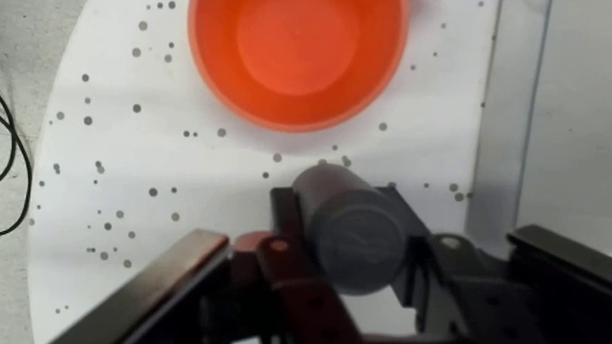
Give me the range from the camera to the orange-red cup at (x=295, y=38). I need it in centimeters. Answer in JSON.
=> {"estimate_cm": 17.4}
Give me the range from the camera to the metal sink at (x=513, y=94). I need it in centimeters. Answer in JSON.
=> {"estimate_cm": 17.5}
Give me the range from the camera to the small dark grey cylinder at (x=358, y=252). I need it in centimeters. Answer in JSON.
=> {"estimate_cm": 13.6}
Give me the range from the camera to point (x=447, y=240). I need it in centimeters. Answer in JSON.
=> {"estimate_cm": 13.0}
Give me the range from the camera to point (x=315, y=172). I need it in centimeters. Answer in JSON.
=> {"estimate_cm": 17.0}
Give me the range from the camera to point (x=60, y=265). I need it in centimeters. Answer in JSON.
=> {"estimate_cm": 19.3}
